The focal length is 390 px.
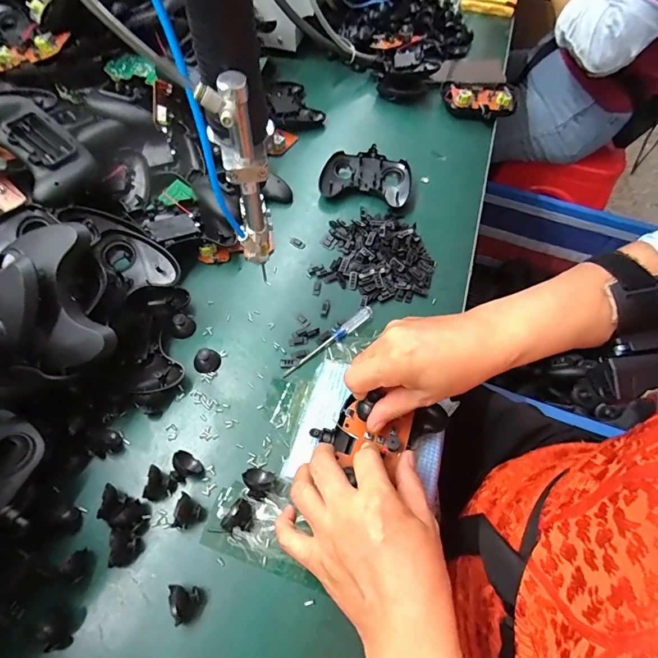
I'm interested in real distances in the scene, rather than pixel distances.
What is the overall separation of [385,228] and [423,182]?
11.9 centimetres

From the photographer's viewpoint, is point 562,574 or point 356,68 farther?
point 356,68

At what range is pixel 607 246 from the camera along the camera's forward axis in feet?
3.551

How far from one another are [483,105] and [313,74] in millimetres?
299

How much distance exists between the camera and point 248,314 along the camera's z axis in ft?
1.431

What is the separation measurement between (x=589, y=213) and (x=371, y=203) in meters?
0.829

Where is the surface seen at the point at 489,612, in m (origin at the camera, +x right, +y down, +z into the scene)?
(0.124, 0.220, 0.305)

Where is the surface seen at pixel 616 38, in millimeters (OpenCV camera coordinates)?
(500, -506, 685)

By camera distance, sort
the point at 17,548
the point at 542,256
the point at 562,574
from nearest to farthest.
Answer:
the point at 562,574
the point at 17,548
the point at 542,256

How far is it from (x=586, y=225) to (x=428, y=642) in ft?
3.794

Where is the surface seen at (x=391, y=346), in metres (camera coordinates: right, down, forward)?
(0.045, 0.013, 0.287)

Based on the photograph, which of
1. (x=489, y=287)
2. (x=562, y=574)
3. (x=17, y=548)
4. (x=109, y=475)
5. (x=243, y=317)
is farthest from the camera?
(x=489, y=287)

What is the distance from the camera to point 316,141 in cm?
61.2

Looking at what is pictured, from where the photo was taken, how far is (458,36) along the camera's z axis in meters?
0.755

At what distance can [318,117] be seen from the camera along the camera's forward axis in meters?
0.620

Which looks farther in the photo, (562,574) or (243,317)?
(243,317)

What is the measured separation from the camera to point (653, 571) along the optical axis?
0.169m

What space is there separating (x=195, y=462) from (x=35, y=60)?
20.18 inches

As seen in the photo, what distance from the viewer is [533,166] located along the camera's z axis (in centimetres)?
107.1

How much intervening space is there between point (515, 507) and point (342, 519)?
0.583ft

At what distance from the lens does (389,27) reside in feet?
2.414

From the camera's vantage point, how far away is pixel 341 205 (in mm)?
529

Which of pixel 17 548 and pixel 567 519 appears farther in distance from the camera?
pixel 17 548
